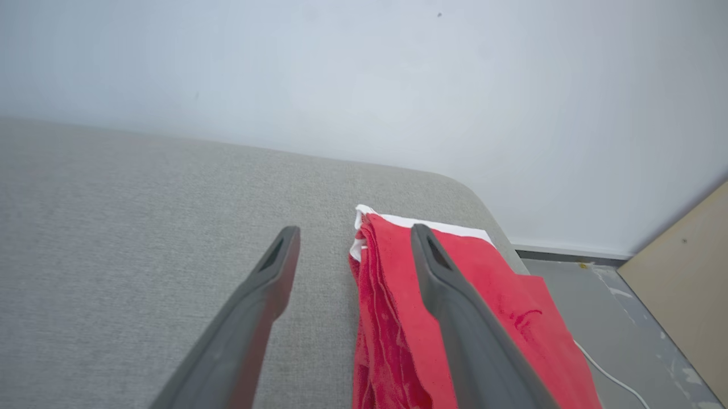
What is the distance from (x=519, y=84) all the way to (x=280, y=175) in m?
0.467

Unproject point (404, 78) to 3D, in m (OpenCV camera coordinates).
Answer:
(0.068, -0.260, 0.483)

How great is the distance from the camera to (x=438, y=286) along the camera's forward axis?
0.081 m

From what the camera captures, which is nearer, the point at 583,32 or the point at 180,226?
the point at 180,226

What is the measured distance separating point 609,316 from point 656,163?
42.7cm

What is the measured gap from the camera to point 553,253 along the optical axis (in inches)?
33.21

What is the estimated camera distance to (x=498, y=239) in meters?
0.374

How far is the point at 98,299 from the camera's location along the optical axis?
189mm

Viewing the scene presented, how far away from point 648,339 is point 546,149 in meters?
0.630

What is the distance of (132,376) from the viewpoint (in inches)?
6.50

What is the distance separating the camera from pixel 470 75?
0.488 m

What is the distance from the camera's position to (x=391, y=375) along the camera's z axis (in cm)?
15.1

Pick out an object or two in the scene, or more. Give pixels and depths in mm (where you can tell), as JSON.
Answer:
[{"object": "grey floor", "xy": [614, 318], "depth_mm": 752}, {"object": "tan board", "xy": [682, 267]}, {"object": "garment", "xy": [500, 307]}, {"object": "white cable", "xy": [608, 375]}]

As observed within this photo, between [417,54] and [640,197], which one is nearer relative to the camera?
[417,54]

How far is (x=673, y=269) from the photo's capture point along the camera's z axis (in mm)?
761

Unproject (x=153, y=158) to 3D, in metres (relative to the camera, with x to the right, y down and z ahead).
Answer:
(-0.248, -0.079, 0.315)

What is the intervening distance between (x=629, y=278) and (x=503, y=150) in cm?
71.6

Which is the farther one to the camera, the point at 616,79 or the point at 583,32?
the point at 616,79
